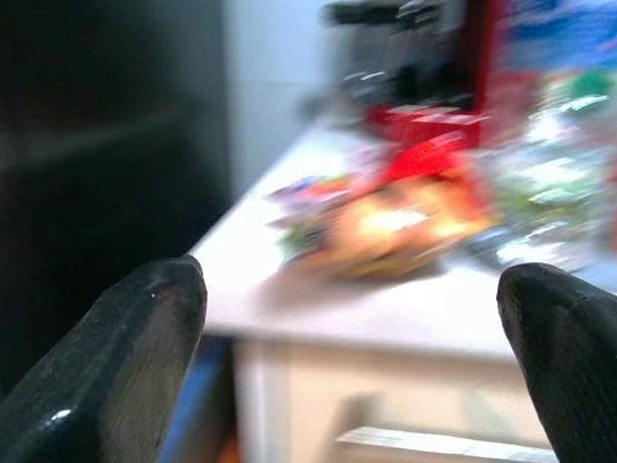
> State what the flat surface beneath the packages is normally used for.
It is normally used for setting things down and working on.
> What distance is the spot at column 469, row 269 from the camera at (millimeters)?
~274 mm.
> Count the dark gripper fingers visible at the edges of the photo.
Two gripper fingers
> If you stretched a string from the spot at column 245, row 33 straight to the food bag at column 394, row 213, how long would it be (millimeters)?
~696 mm.
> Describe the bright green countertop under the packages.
The countertop is white, not bright green.
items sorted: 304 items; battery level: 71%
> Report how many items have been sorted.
304 items
